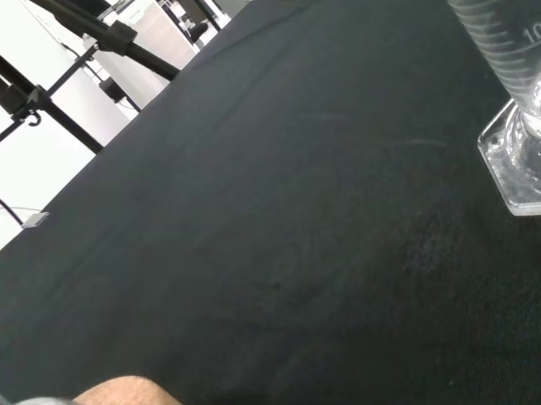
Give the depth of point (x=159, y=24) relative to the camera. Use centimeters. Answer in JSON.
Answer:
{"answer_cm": 278.4}
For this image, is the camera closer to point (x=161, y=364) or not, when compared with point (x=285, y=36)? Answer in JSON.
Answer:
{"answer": true}
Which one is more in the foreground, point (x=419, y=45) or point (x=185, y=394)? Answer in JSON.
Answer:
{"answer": "point (x=185, y=394)"}
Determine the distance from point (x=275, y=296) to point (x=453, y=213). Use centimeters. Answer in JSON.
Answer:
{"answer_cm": 7.2}
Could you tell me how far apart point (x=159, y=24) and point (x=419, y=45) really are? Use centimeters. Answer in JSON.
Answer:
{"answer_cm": 264.6}
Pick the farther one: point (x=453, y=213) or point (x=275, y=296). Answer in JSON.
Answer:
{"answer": "point (x=275, y=296)"}
